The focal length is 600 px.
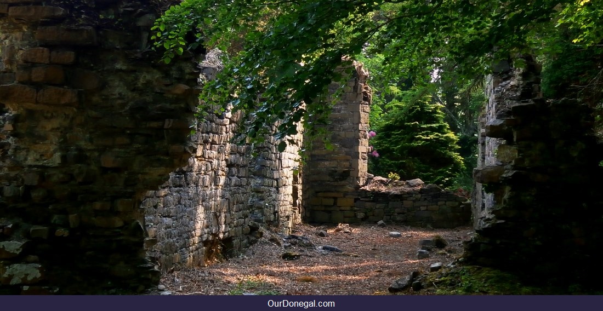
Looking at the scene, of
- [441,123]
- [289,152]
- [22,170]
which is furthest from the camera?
[441,123]

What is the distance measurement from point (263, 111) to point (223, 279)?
3.27 metres

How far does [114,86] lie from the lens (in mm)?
5914

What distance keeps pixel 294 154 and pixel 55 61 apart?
9.09 m

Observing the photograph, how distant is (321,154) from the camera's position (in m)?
18.0

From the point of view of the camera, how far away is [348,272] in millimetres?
9195

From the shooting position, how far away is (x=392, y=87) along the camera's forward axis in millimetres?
25266

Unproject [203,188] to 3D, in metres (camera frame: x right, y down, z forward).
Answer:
(-1.45, 0.48, 8.80)

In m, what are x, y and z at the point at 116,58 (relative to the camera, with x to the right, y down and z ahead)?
(-1.83, -0.96, 5.91)

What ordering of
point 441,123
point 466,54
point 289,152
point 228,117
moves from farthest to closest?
1. point 441,123
2. point 289,152
3. point 228,117
4. point 466,54

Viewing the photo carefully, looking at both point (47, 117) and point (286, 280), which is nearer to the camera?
point (47, 117)

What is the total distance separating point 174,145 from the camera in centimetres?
593

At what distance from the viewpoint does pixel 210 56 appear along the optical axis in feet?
32.0

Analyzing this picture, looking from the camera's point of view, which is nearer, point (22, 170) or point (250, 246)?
point (22, 170)

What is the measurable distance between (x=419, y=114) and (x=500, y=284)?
16.5 meters

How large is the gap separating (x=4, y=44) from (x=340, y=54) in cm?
329

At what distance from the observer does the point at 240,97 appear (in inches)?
225

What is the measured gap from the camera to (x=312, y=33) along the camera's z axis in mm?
5281

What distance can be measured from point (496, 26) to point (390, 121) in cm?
1649

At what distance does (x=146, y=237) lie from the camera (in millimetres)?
6578

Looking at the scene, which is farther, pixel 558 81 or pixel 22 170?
pixel 558 81

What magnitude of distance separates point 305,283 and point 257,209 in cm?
418

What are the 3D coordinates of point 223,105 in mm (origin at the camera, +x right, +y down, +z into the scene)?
(-820, -521, 6266)
